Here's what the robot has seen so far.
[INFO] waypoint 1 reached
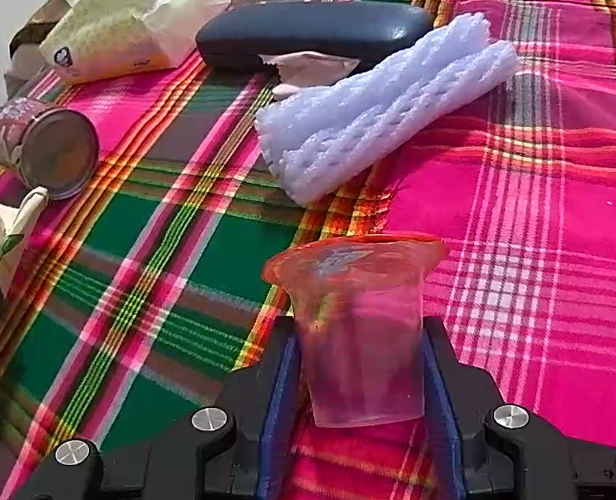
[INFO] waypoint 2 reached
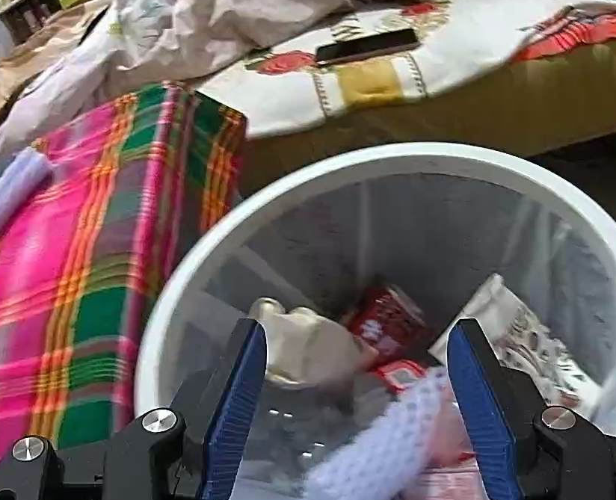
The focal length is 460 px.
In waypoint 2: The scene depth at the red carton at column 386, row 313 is 11.6 in.
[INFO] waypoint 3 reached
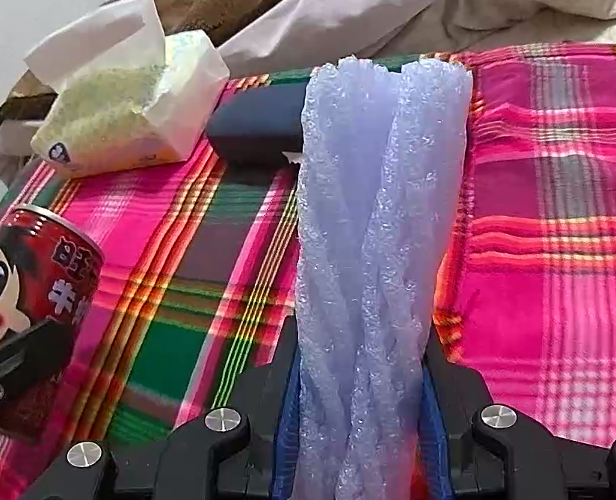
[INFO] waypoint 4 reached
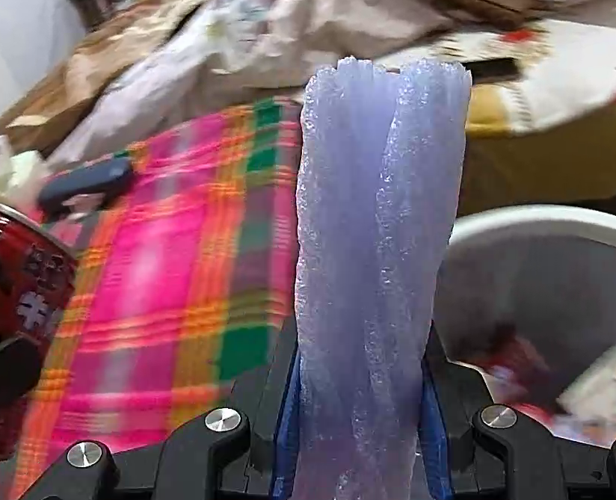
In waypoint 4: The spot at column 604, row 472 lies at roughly 2.4 in from the camera.
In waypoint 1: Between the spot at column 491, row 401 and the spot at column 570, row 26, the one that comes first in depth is the spot at column 491, row 401.
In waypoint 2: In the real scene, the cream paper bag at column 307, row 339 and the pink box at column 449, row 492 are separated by 4.1 in, point to point.
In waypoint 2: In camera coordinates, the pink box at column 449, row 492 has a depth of 7.6 in.
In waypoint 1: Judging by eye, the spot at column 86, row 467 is 2.6 in from the camera.
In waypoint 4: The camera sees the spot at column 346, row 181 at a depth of 3.4 in.
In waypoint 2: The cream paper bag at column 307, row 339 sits 8.8 in from the camera.
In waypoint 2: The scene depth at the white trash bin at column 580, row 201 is 7.8 in.
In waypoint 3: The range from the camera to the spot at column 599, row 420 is 4.8 in.
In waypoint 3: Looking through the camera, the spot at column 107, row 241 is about 10.7 in away.
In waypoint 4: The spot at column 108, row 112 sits 25.8 in from the camera.
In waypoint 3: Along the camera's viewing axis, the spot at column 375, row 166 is 3.4 in out.
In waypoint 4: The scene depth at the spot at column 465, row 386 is 3.4 in.
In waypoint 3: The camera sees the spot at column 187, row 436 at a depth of 3.0 in.
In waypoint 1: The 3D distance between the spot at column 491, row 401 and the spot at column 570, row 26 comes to 9.0 in.
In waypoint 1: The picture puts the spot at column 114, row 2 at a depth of 11.0 in.
